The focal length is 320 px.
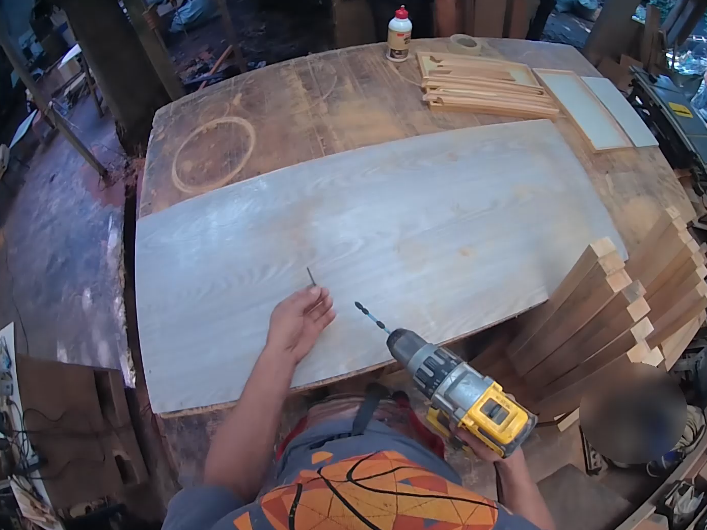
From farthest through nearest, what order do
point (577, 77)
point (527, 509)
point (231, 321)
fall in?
point (577, 77) → point (231, 321) → point (527, 509)

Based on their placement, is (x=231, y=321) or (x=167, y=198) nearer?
(x=231, y=321)

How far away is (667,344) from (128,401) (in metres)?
2.464

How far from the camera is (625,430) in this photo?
3.048 feet

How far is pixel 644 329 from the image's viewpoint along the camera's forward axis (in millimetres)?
363

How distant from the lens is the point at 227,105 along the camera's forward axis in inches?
32.53

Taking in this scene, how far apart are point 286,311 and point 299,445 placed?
26.1 centimetres

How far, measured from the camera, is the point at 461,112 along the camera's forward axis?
0.752m

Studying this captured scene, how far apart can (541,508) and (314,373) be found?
0.455 metres

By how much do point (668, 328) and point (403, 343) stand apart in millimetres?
880

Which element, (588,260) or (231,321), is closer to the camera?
(588,260)

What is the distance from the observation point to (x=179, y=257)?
2.076 ft

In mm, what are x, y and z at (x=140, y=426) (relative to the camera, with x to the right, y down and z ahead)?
(-1202, 874, 1257)

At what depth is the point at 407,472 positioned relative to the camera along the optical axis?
0.997ft

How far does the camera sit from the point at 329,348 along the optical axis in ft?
1.871

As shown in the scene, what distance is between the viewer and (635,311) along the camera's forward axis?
0.370 meters

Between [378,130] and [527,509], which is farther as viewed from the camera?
[378,130]

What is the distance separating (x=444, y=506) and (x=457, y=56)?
115.4 centimetres

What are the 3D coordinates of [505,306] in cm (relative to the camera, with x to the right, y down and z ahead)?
(30.7, 8.7, 58.3)

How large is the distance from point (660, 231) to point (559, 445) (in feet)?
4.075

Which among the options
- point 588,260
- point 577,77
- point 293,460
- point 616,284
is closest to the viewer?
point 616,284

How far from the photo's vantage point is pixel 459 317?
581 mm

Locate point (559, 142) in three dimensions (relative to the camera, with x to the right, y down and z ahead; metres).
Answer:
(0.594, -0.365, 0.722)
